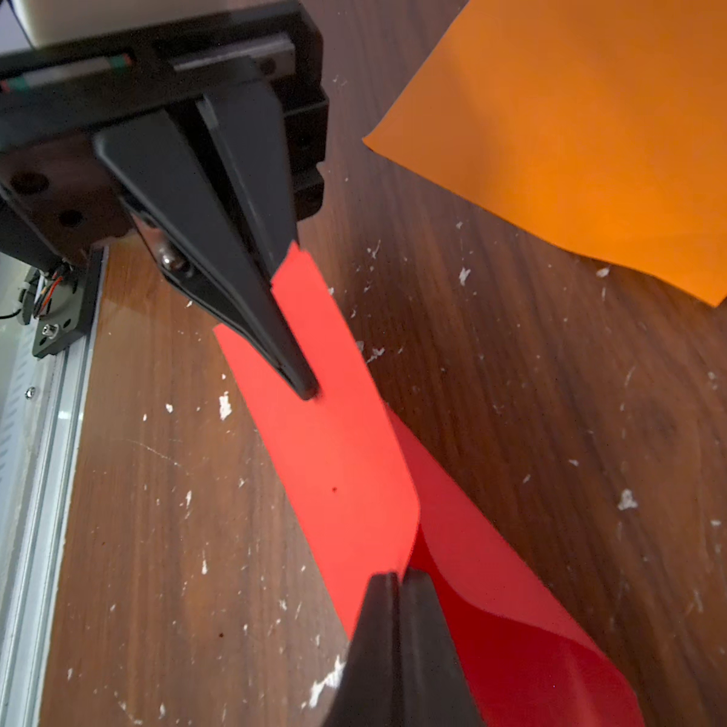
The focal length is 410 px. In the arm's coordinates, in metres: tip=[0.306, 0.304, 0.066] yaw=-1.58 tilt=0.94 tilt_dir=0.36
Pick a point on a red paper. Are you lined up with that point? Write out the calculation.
Red paper: at (357, 526)
Going straight down, the gripper lands at: (452, 581)
Error right in the picture ~ -0.010 m
Error up in the picture ~ 0.015 m
Picture right, in the arm's axes = (cos(yaw), sin(yaw)) = (cos(-1.58), sin(-1.58)) = (-0.009, -1.000)
Picture up, in the arm's axes = (-sin(yaw), cos(yaw)) = (1.000, -0.009)
Move = error right * picture right + error up * picture up = -0.010 * (-0.009, -1.000) + 0.015 * (1.000, -0.009) = (0.015, 0.010) m
Target = tip + move = (0.306, 0.304) + (0.015, 0.010) = (0.321, 0.314) m
Distance to move = sqrt(0.015**2 + 0.010**2) = 0.018 m
Lined up (within 0.02 m)? 0.018 < 0.02, so yes
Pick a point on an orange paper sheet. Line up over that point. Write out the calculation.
Orange paper sheet: at (652, 129)
Going straight down, the gripper lands at: (452, 581)
Error right in the picture ~ 0.089 m
Error up in the picture ~ 0.147 m
Picture right, in the arm's axes = (cos(yaw), sin(yaw)) = (cos(-1.58), sin(-1.58)) = (-0.009, -1.000)
Picture up, in the arm's axes = (-sin(yaw), cos(yaw)) = (1.000, -0.009)
Move = error right * picture right + error up * picture up = 0.089 * (-0.009, -1.000) + 0.147 * (1.000, -0.009) = (0.146, -0.090) m
Target = tip + move = (0.306, 0.304) + (0.146, -0.090) = (0.452, 0.214) m
Distance to move = sqrt(0.146**2 + (-0.090)**2) = 0.172 m
Lined up before moving (within 0.02 m)? 0.172 >= 0.02, so no
